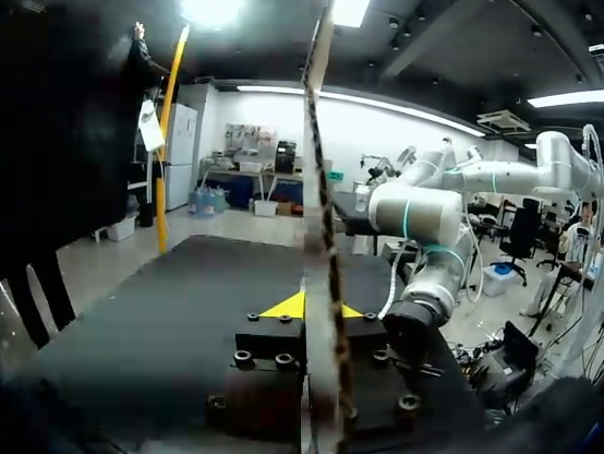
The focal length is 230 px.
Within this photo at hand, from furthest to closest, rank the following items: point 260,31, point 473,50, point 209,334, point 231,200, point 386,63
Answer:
point 231,200 → point 386,63 → point 260,31 → point 473,50 → point 209,334

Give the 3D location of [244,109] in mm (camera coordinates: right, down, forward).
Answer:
(-1304, -2580, 4544)

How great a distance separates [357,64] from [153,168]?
169.31 inches

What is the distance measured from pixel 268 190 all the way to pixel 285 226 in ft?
3.831

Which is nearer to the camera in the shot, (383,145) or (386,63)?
(386,63)

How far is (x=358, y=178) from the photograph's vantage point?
15.400ft

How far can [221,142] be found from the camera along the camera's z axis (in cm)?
468.2

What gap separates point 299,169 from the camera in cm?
459.6

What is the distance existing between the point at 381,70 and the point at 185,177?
4.285m

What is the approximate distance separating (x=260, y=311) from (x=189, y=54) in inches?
198.86

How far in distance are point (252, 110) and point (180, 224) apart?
2.998 m

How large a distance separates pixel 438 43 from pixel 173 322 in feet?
13.624

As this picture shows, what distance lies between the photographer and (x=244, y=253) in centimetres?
66.3

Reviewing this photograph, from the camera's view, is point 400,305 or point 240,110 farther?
point 240,110

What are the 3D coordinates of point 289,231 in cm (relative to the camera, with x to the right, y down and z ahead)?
(-18.3, 7.2, 336.0)

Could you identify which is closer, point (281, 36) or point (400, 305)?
point (400, 305)

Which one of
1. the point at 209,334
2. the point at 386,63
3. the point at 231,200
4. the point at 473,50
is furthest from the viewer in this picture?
the point at 231,200

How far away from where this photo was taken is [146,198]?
291.0 cm

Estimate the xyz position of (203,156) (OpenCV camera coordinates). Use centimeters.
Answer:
(-208.9, -144.1, 437.0)

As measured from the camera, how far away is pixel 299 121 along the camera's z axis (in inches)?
179.13

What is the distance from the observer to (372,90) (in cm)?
394.1

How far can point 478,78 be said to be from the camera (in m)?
2.703

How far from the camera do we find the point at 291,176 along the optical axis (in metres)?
4.285
